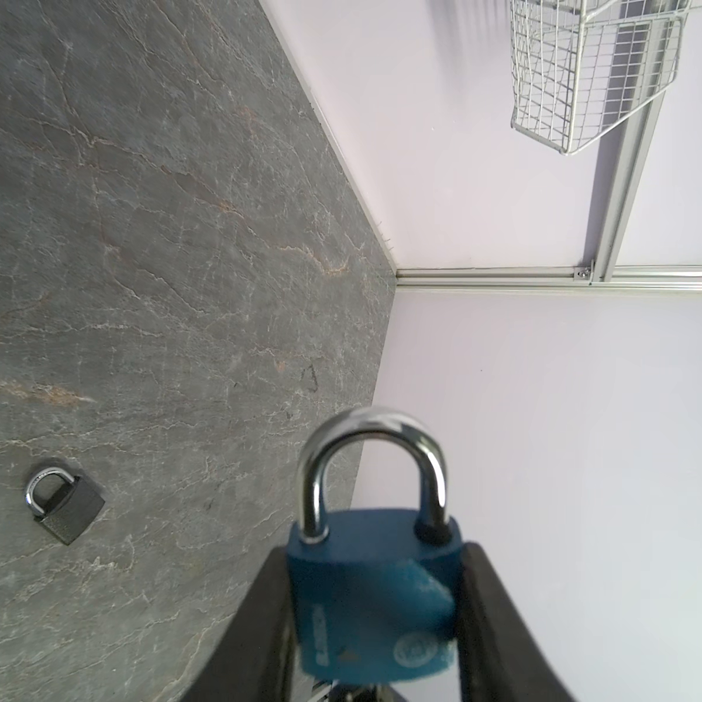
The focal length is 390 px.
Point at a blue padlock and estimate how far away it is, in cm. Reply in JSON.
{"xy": [373, 561], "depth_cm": 7.6}
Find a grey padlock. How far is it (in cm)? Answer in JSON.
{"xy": [73, 505], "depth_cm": 26.4}
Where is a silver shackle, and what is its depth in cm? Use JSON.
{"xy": [365, 422], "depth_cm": 7.7}
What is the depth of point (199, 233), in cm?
36.1
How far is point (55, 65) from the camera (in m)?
0.250
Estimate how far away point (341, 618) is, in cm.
7.8
